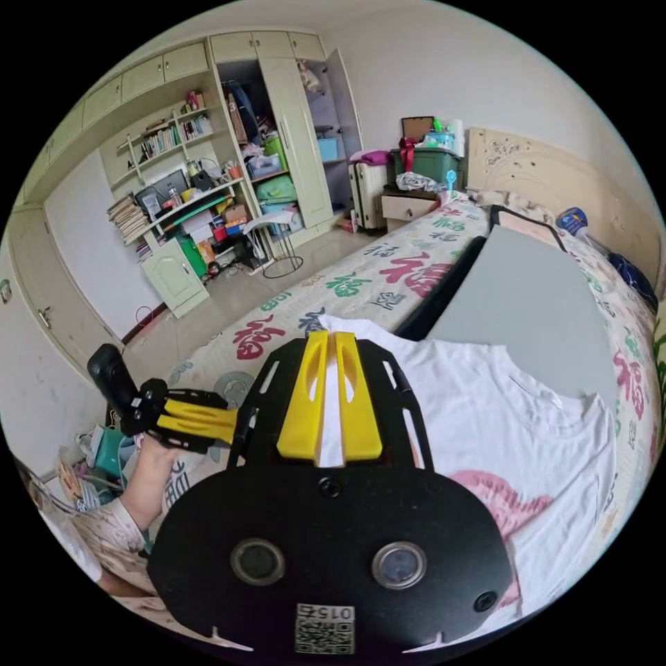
Please report how much more distance separates the camera from the spot at pixel <339, 178> than from the spot at pixel <398, 171>. (Unit: m)
Answer:
0.83
I'd like the distance from the camera to the spot at pixel <323, 242>. (Unit: m)
Answer:
2.61
What's the length of the vector from the spot at pixel <215, 230> to the spot at pixel <422, 304>? (Unit: m)
Answer:
2.86
Let me know the depth of the spot at pixel <215, 230>. (Unit: m)
Answer:
2.20
